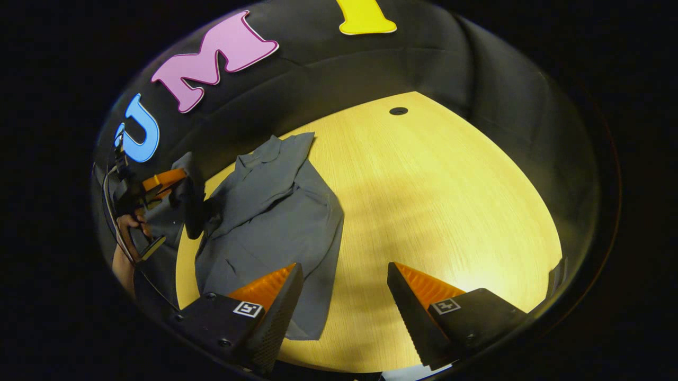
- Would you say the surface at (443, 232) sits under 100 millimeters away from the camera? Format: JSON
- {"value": false}
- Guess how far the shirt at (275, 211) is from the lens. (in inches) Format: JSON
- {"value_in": 12.8}
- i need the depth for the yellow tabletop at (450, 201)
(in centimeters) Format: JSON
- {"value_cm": 21.5}
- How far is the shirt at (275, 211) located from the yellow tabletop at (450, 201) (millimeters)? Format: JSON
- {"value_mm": 316}
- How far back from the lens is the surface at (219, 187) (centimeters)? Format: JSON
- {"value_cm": 52.8}
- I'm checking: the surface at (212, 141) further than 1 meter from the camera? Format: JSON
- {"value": false}
